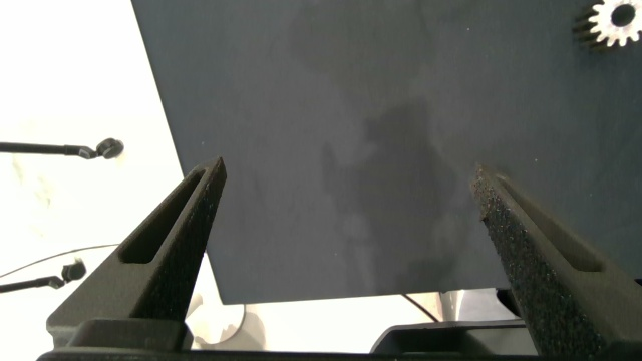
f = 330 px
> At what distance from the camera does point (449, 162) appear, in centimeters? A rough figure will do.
32 cm
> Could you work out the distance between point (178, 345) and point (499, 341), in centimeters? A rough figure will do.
42 cm
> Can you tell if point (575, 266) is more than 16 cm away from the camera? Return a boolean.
false
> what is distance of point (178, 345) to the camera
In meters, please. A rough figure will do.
0.06 m
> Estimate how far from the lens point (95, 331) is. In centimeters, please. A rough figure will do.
6 cm
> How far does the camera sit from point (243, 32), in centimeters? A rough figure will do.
33 cm
